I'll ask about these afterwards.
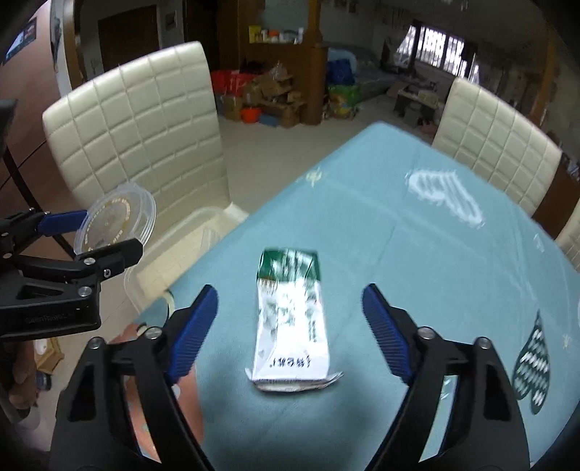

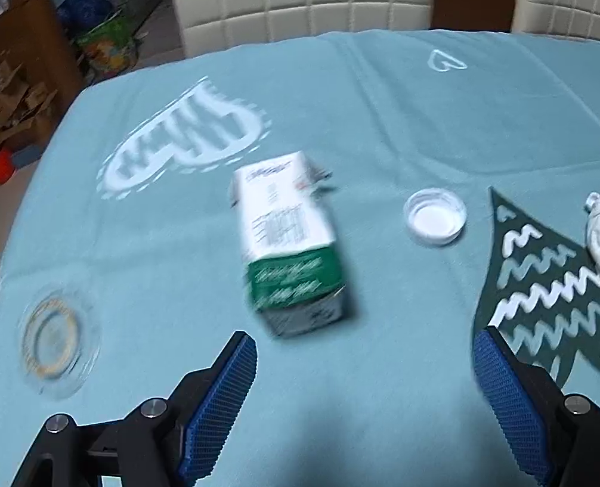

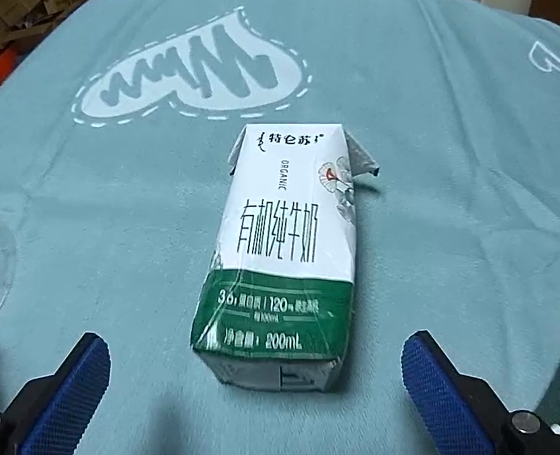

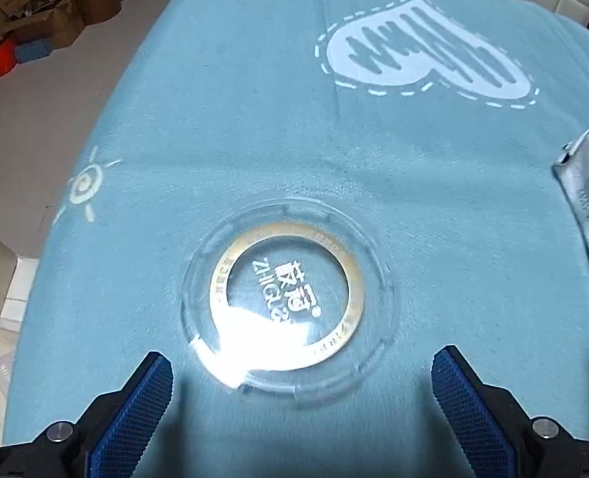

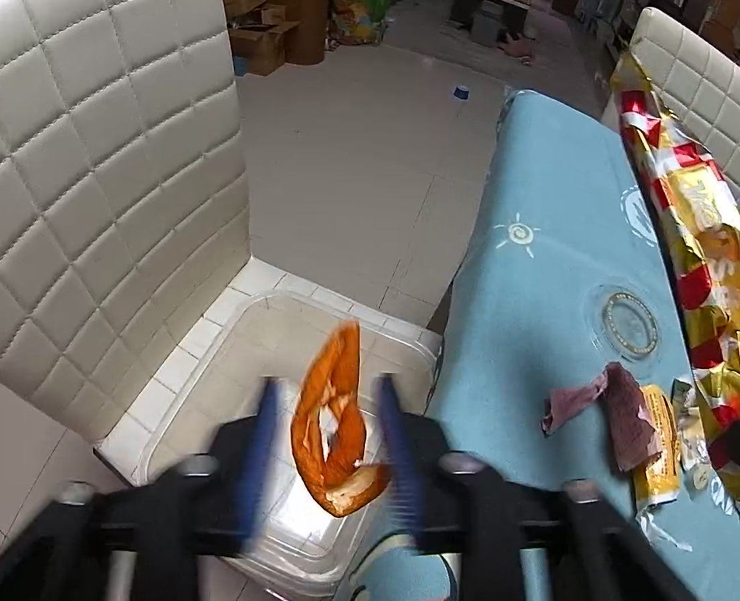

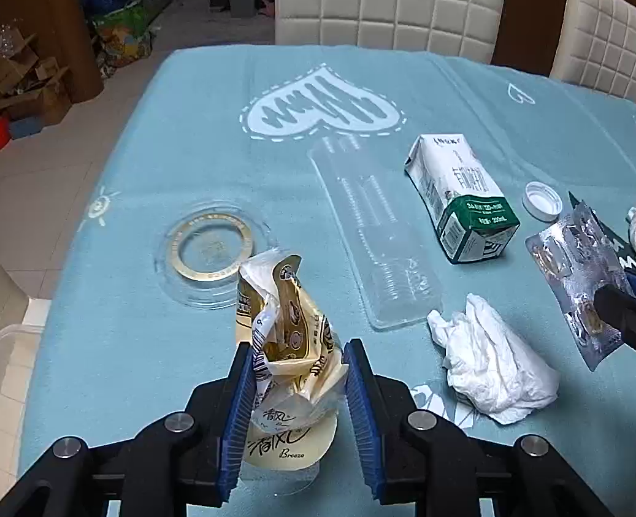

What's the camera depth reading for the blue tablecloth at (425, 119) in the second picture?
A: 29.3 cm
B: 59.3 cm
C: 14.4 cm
A
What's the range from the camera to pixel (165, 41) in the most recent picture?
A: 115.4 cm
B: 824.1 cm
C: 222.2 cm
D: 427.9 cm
C
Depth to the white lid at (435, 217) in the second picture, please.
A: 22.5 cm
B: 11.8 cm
A
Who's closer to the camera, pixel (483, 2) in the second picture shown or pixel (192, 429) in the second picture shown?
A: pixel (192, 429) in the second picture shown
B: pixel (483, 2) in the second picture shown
A
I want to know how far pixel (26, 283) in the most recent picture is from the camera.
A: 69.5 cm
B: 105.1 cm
B
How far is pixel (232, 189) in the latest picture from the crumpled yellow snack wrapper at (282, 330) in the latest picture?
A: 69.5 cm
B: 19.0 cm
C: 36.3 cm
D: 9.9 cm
B
